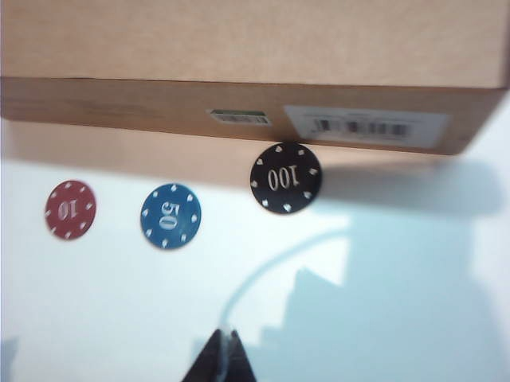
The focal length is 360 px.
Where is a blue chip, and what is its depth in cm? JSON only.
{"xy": [170, 216], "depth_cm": 20.5}
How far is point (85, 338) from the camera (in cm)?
21.4
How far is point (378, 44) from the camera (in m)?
0.114
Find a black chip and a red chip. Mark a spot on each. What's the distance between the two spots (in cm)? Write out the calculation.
Black chip: pixel (284, 177), depth ≈ 18.8 cm
Red chip: pixel (69, 208), depth ≈ 22.9 cm
Gap across the image ≈ 13.4 cm
Depth gap = 22.9 - 18.8 = 4.1 cm
Distance = √(gap across the image² + depth gap²) = √(13.4² + 4.1²) = 14.0 cm
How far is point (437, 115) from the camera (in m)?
0.125
